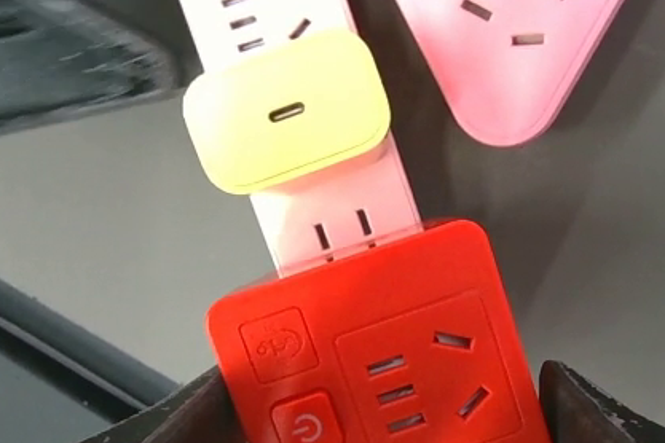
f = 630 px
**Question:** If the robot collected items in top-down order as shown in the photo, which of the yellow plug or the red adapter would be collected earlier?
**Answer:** The yellow plug

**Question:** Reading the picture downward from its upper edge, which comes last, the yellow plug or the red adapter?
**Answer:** The red adapter

